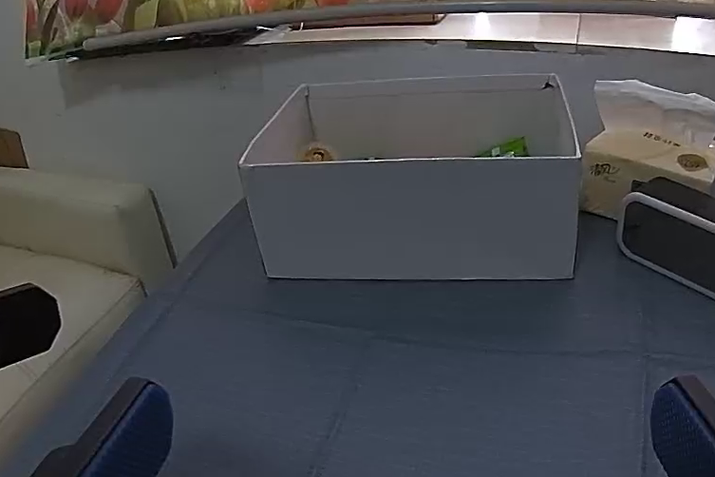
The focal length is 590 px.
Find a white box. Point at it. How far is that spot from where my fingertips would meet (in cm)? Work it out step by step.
Where the fingertips would meet: at (411, 375), depth ≈ 12.9 cm
White box: at (407, 208), depth ≈ 48.3 cm
Forward = object depth − fingertip depth = 48.3 − 12.9 = 35.4 cm
Right of the fingertips ≈ 0.0 cm
Down from the fingertips ≈ -4.1 cm
Total distance = √(forward² + right² + down²) = √(35.4² + 0.0² + (-4.1)²) = 35.6 cm
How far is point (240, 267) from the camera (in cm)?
56.0
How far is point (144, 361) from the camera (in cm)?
45.3
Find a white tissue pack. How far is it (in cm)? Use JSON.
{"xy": [655, 131], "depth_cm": 53.4}
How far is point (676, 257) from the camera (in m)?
0.470
